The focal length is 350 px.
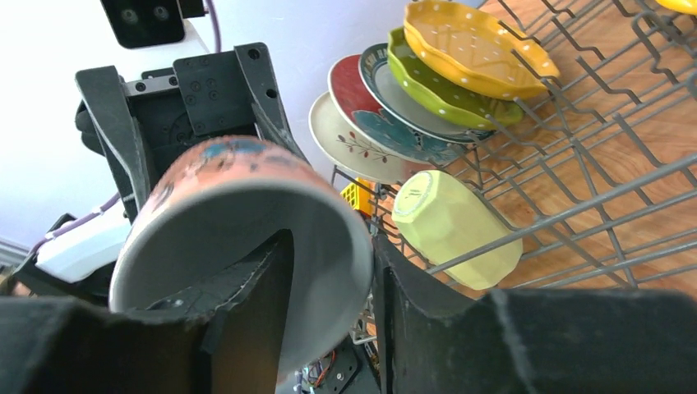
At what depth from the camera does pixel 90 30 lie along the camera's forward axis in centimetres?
61.4

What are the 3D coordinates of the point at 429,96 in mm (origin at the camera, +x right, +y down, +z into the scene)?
(92, -107, 382)

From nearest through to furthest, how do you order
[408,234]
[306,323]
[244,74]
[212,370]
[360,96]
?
[212,370] → [306,323] → [244,74] → [408,234] → [360,96]

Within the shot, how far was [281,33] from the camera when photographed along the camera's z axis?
27.45 inches

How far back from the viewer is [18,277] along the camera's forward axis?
0.41m

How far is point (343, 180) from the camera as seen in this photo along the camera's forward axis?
0.83 meters

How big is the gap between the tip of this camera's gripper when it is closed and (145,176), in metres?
0.10

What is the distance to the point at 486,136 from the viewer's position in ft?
1.43

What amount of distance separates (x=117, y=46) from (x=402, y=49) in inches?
20.97

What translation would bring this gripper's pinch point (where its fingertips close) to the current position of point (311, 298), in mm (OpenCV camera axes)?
(-9, 28, 6)

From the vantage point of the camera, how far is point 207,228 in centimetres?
16.7

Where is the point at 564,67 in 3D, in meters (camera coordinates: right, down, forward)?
(0.290, -0.169, 0.462)

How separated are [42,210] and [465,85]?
2.653 ft

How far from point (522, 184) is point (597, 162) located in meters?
0.09

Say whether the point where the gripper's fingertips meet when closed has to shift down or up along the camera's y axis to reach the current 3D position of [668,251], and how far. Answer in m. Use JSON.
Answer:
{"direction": "down", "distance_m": 0.024}

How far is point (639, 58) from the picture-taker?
0.38 m

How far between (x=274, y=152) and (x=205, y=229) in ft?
0.19

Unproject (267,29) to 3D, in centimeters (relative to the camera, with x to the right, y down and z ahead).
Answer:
(-15.2, -32.4, 68.9)

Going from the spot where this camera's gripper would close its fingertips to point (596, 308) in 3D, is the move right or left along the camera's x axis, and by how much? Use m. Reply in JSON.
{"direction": "right", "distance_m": 0.030}

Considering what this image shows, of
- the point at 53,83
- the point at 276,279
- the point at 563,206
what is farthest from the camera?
the point at 53,83

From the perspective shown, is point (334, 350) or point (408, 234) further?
point (334, 350)

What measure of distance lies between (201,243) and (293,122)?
24.71 inches

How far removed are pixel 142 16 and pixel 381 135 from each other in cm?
29.3

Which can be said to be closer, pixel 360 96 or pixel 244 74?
pixel 244 74

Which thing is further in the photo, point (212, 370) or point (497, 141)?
point (497, 141)

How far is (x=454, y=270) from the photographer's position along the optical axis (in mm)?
337

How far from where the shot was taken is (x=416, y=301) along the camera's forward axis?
0.07 meters
